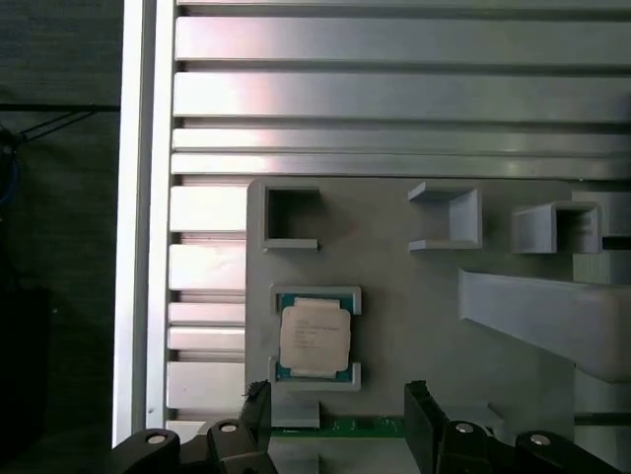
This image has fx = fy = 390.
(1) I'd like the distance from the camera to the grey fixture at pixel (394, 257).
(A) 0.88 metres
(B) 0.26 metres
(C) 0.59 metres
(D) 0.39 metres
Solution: (B)
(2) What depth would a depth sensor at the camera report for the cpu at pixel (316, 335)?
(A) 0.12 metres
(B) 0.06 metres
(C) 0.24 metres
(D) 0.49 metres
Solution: (C)
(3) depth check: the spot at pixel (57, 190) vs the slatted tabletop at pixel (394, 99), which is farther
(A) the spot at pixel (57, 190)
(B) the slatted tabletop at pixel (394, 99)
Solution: (A)
